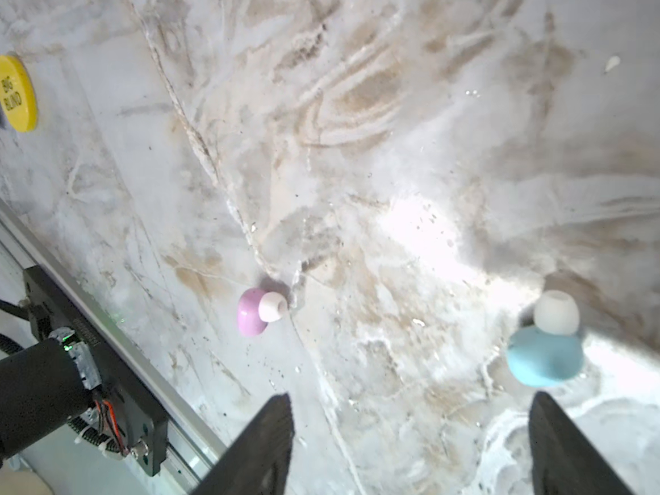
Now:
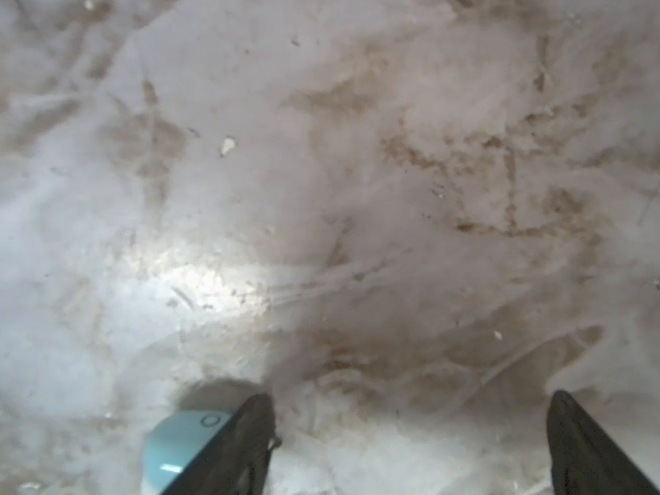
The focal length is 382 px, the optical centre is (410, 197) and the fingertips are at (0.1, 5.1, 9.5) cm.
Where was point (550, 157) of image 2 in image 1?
out of view
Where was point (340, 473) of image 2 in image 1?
out of view
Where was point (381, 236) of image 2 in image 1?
out of view
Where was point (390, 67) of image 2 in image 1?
out of view
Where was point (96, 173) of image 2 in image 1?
[497, 93]
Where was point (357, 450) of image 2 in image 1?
out of view
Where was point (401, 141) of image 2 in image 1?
out of view
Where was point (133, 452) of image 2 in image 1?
[490, 318]
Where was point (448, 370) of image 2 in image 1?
out of view
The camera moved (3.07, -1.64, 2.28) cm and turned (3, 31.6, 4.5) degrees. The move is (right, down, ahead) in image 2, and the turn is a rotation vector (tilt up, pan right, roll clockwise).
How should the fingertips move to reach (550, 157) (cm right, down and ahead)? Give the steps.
In image 1: out of view, so can't triangulate
Estimated depth ≈ 8.7 cm
Right of the camera = (x - centre x) × depth / focal length = (550 - 410) × 8.7 / 382 = 3.2 cm
Down from the camera = (y - centre y) × depth / focal length = (157 - 197) × 8.7 / 382 = -0.9 cm
From the fingertips = (right, down, depth) - fingertips = (3.2, -0.9, 8.7) - (0.1, 5.1, 9.5) = (3.1, -6.0, -0.8) cm
Between the fingers? no
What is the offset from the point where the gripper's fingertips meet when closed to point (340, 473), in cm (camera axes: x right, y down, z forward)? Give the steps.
In image 1: out of view, so can't triangulate
Estimated depth ≈ 10.1 cm
Right of the camera ≈ -1.8 cm
Down from the camera ≈ 6.8 cm
From the fingertips = (right, down, depth) - fingertips = (-1.8, 6.8, 10.1) - (0.1, 5.1, 9.5) = (-1.9, 1.7, 0.6) cm
Between the fingers? no
